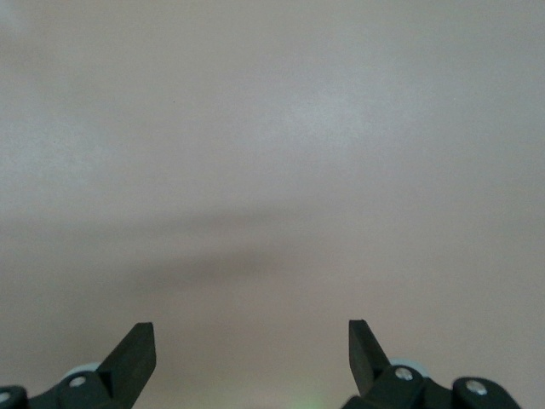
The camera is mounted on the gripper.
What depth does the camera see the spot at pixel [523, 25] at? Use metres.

0.568 metres

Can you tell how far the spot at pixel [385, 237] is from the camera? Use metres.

0.631 metres

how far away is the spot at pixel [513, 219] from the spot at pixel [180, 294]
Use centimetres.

65.9 centimetres

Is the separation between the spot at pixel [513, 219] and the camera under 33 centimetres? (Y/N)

N

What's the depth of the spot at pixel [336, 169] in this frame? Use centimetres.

61.4 centimetres

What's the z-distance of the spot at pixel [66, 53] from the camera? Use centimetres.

59.2 centimetres

